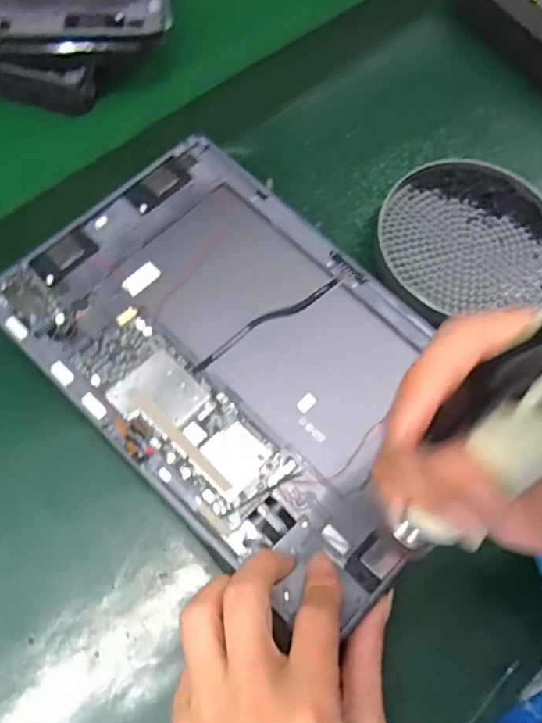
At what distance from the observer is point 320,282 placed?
342 millimetres

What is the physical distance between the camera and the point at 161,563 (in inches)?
11.75

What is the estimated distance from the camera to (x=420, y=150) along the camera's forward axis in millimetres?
418

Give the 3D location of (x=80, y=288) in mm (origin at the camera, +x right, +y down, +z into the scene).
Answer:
(-105, -40, 324)

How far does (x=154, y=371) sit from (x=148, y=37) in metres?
0.222

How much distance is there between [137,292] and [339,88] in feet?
0.712

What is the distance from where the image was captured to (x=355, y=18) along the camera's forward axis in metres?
0.441

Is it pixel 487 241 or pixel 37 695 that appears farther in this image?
pixel 487 241

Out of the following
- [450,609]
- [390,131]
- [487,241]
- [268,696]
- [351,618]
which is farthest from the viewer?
[390,131]

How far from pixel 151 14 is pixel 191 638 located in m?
0.374

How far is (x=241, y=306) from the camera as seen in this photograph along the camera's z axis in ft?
1.090

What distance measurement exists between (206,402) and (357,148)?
218 millimetres

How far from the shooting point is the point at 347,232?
0.387m

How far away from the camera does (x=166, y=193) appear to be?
353mm

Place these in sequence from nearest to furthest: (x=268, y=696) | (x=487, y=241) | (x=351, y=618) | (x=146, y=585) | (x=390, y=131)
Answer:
1. (x=268, y=696)
2. (x=351, y=618)
3. (x=146, y=585)
4. (x=487, y=241)
5. (x=390, y=131)

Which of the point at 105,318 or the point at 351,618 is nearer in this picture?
the point at 351,618

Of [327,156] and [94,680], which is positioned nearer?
[94,680]

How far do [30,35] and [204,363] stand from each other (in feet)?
0.798

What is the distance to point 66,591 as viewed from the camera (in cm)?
28.9

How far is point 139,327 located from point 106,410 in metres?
0.049

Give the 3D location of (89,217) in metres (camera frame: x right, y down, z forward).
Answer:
(-0.105, -0.082, 0.343)

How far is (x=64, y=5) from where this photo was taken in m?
0.392

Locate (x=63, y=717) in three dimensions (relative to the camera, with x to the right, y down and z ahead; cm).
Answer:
(-9.9, 16.9, 26.4)
